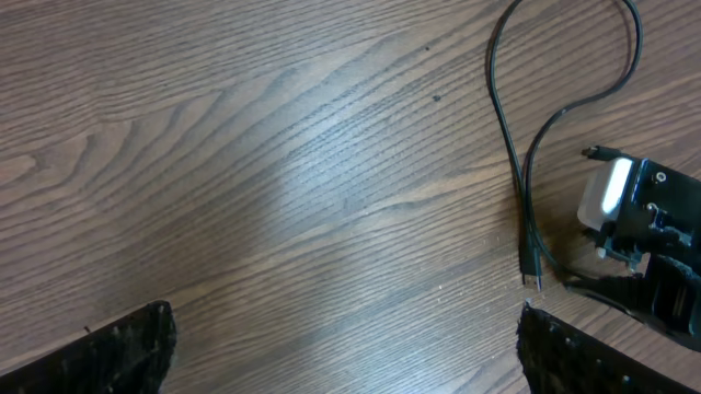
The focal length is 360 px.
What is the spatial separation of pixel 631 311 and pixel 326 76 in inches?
10.39

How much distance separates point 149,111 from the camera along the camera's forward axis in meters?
0.249

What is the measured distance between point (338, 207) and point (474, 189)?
0.115 meters

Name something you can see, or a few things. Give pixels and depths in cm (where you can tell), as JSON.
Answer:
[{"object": "plug", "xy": [532, 277], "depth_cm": 30.8}, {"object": "cord", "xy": [503, 122]}]

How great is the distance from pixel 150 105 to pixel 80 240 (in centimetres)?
10.5

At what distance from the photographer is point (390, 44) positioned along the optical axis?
0.918ft

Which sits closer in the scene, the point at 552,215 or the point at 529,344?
the point at 529,344

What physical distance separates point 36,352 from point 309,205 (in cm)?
21.0

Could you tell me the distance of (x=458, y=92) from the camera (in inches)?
11.48

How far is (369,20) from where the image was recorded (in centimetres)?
27.6

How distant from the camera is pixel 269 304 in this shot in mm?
268

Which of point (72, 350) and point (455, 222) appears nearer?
point (72, 350)

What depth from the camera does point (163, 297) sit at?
254 mm

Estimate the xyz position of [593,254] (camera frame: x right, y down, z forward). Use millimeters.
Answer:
(219, 52, 321)

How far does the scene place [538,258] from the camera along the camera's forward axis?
296 millimetres

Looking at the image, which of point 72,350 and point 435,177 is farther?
point 435,177

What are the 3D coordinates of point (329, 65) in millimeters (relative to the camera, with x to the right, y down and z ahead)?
(-18, -101, 271)

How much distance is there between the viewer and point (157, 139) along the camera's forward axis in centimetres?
25.0
